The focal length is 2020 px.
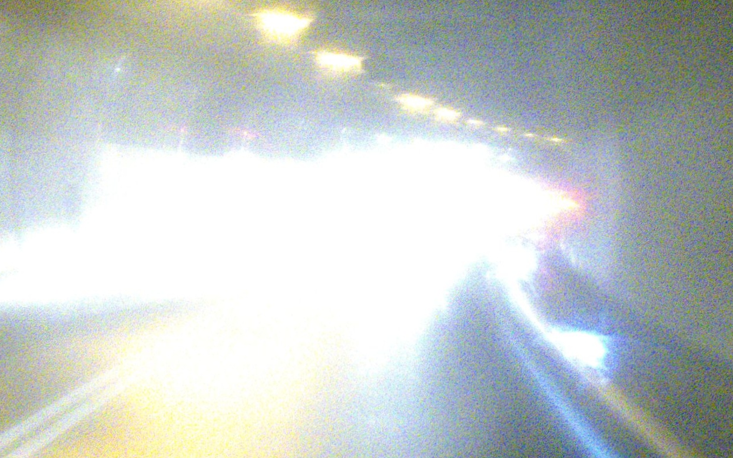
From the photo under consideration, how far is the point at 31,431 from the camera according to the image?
41.3 feet

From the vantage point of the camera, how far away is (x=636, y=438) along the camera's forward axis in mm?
11570

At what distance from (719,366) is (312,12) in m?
23.3

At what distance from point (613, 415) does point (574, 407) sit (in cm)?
53

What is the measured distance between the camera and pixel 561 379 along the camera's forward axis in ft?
54.5

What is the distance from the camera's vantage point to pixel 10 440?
1203 centimetres

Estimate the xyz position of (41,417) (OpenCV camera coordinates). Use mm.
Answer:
(-2135, 1232, 13266)

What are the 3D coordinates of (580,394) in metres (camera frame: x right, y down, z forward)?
(1.65, 1.27, 15.61)

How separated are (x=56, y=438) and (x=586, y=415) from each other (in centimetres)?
377

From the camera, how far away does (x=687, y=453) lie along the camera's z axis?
11353 mm

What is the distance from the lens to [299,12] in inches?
1510

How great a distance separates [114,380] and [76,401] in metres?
1.98

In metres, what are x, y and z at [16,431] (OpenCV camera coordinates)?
(-2.18, 1.25, 12.55)

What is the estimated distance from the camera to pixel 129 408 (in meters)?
13.5

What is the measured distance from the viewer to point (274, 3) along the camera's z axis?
35.1m

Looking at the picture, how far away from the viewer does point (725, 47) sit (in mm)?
18441
